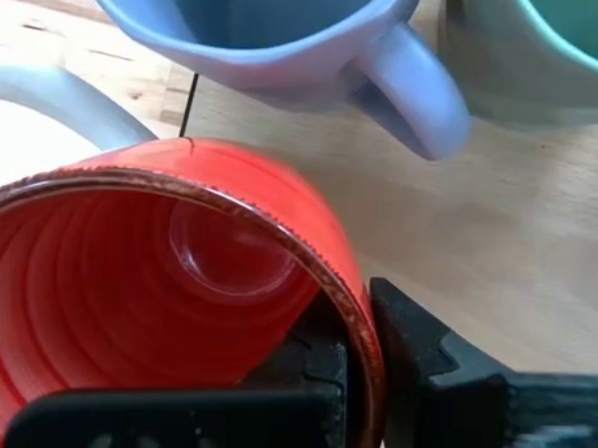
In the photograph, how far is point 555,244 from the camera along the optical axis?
17.0 centimetres

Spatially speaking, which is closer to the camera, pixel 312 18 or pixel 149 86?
pixel 312 18

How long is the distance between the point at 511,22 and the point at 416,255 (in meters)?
0.112

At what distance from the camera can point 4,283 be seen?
4.11 inches

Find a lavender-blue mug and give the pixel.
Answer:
[271,44]

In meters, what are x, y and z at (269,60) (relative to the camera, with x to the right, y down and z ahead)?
(-0.006, -0.033, 0.085)

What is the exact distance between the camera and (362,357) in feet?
0.243

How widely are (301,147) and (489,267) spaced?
9.5 centimetres

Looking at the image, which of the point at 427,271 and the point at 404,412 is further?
the point at 427,271

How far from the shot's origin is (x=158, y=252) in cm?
13.7

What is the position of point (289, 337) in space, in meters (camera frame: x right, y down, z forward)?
(-0.001, 0.020, 0.073)

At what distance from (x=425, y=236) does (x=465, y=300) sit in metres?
0.033

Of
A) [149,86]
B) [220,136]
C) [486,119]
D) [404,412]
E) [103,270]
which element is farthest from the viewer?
[149,86]

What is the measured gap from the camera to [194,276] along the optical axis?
0.142m

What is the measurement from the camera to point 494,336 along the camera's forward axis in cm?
17.8

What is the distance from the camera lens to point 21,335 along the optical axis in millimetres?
110

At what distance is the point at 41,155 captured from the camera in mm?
246

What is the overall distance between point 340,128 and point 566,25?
100mm
